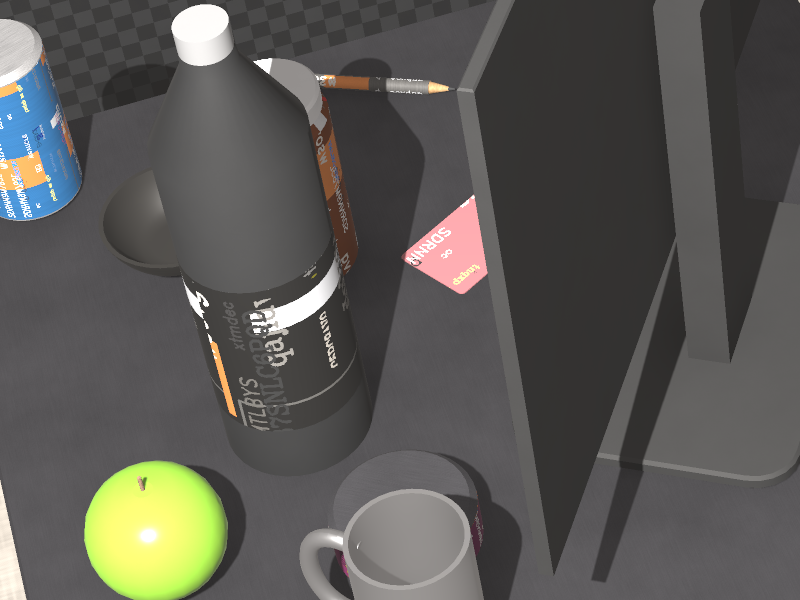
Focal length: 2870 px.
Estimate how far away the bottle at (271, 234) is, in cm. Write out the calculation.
True span ≈ 8.7 cm
Edge pixels: (176, 256), (331, 222)
Span in the image = √((331 − 176)² + (256 − 222)²) = 159 px
Depth = focal length × true span / span in the image = 2870 × 8.7 / 159 = 157.0 cm
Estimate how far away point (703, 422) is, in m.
1.644
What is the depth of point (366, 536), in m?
1.522
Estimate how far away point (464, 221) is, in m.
1.798
